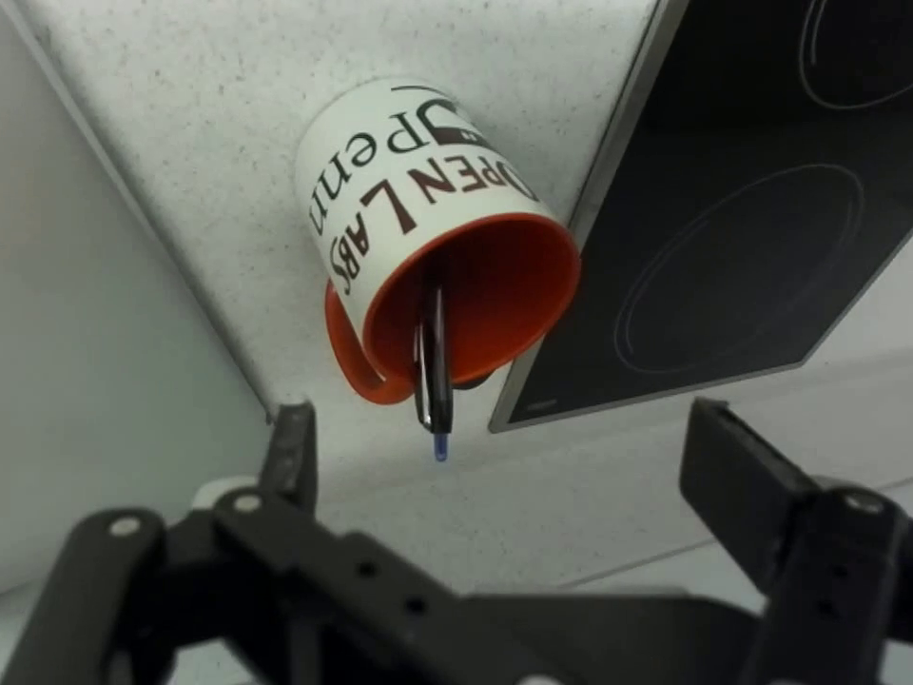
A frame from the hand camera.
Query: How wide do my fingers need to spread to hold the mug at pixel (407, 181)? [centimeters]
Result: approximately 8.3 cm
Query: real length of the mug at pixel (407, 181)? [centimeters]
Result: approximately 12.4 cm
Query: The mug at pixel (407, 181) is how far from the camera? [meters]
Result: approximately 0.238 m
